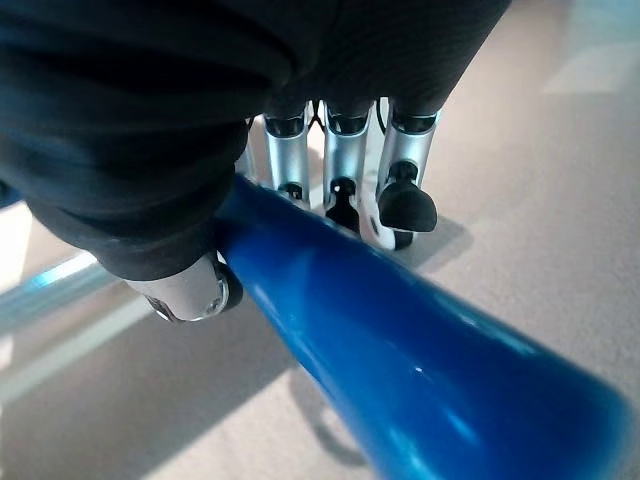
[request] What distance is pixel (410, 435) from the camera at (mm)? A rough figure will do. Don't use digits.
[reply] sixty-six millimetres
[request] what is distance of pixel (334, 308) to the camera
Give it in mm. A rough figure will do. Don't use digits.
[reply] sixty-five millimetres
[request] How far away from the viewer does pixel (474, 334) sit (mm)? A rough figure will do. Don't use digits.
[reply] sixty-three millimetres
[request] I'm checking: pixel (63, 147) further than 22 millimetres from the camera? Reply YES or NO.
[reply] YES
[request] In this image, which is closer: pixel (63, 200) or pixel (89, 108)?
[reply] pixel (89, 108)
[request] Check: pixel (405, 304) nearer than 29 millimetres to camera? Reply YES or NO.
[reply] NO
